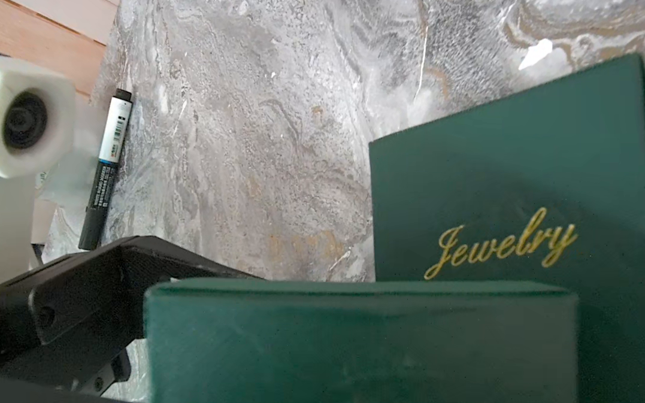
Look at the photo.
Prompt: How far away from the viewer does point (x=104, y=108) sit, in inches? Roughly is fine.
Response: approx. 18 inches

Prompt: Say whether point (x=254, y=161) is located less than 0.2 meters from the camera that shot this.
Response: no

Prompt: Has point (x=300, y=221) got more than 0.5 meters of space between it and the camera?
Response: no

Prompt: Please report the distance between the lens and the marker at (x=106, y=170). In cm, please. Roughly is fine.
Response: approx. 41 centimeters

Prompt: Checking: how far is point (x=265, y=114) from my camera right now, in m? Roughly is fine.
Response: approx. 0.26 meters

